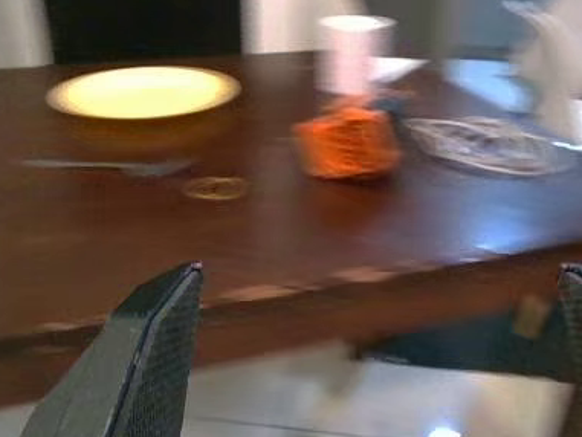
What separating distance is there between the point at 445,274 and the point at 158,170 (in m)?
0.300

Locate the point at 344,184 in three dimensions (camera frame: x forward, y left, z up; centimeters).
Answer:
(57.0, -5.1, 3.2)

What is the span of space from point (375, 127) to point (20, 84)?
0.565 metres

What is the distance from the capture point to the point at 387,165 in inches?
23.56

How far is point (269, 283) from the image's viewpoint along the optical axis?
1.407ft

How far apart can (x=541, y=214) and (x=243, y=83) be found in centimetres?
50.5

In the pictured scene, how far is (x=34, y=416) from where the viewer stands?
0.239ft

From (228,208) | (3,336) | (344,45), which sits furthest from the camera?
(344,45)

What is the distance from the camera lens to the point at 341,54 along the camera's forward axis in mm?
831

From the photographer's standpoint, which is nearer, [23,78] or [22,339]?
[22,339]

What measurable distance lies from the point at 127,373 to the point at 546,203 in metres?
0.504

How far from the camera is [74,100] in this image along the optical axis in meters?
0.762

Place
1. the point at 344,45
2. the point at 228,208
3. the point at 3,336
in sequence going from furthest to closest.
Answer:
the point at 344,45 → the point at 228,208 → the point at 3,336

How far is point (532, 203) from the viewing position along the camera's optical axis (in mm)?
519

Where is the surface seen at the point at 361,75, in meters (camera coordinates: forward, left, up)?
(0.825, -0.097, 0.194)

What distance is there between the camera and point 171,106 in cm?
78.9

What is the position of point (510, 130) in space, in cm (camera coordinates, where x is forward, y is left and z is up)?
(67.0, -24.6, 9.8)

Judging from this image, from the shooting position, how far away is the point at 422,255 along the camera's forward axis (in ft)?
1.493

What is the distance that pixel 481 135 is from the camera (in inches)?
26.20

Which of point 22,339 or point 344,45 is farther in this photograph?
point 344,45

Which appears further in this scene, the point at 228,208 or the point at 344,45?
the point at 344,45

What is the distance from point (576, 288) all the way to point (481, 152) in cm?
54.2

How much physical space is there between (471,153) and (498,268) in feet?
0.596
